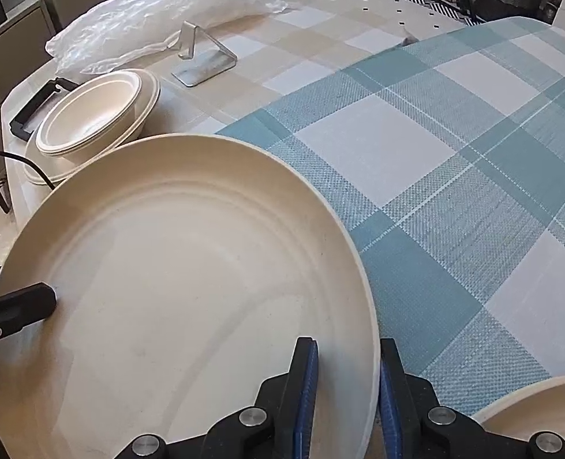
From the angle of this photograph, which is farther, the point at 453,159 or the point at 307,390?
the point at 453,159

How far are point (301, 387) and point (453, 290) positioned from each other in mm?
120

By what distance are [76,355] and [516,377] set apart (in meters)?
0.239

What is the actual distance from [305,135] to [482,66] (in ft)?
0.695

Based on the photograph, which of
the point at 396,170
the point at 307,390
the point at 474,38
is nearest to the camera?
the point at 307,390

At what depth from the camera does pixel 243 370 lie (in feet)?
0.506

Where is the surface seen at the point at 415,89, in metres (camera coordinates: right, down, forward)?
(0.106, -0.119, 0.263)

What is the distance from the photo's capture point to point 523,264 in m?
0.173

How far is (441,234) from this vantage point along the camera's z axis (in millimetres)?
190

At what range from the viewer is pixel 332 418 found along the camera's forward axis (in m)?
0.121

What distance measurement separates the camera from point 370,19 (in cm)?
57.3

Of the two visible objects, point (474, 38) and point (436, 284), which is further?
point (474, 38)

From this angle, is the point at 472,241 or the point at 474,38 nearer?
the point at 472,241

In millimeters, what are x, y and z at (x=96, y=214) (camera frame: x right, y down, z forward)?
(-109, -10, 185)

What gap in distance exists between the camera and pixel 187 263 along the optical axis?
0.180 meters

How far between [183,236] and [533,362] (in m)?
0.201

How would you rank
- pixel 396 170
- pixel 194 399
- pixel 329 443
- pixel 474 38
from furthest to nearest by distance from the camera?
pixel 474 38, pixel 396 170, pixel 194 399, pixel 329 443

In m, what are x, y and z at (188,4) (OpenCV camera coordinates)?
(-0.178, -0.388, 0.506)

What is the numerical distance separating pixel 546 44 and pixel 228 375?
1.740ft

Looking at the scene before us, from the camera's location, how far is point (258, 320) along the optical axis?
0.162 meters

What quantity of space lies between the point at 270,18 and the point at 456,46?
16.41 inches

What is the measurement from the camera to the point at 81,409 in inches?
5.85

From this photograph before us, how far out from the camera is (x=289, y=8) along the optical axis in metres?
0.618
